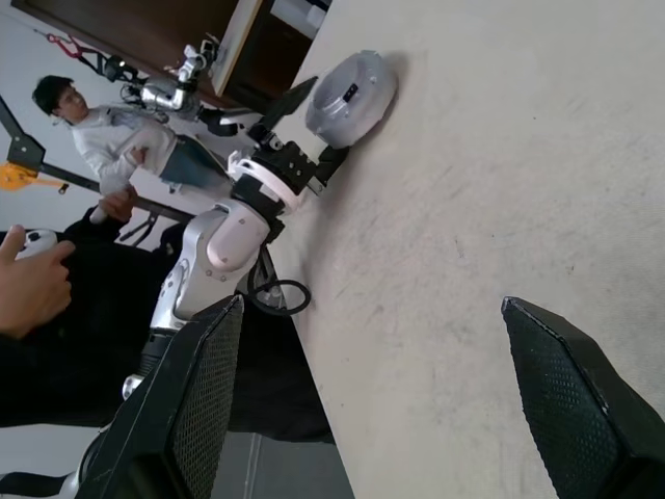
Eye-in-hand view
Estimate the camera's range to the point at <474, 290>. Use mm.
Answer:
202 millimetres
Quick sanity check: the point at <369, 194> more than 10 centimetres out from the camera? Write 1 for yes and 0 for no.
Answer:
1
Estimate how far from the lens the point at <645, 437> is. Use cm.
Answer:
6.1 centimetres
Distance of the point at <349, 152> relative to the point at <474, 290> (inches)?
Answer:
7.4 inches
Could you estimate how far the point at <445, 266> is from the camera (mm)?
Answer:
222 millimetres
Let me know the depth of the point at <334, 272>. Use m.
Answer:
0.315 metres
